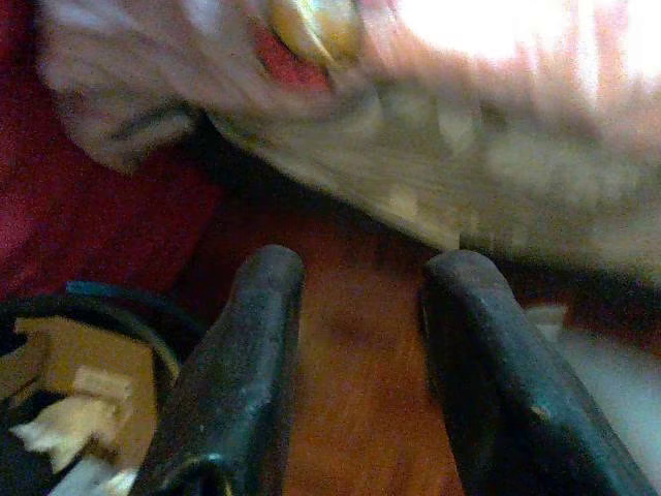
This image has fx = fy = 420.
the cardboard box at (x=71, y=381) depth (from camera): 48.3 cm
pixel (x=544, y=121) depth (from camera): 25.0 cm
pixel (x=300, y=61) depth (from camera): 25.4 cm
pixel (x=458, y=66) depth (from camera): 22.6 cm
pixel (x=59, y=43) depth (from camera): 31.1 cm
pixel (x=95, y=233) depth (from camera): 46.6 cm
range the cardboard box at (x=71, y=381) to pixel (x=14, y=195): 23.7 cm
